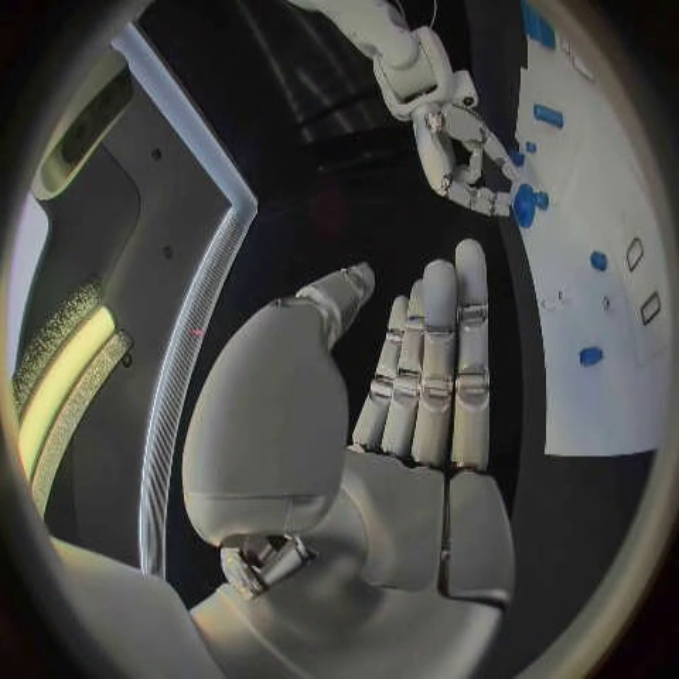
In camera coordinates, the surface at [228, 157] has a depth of 1.29 m.
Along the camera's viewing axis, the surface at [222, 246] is 1.44 m out.
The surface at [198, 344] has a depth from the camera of 1.19 m.
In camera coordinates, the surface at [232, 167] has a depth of 1.35 m.
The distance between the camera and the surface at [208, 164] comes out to 1.24 m.
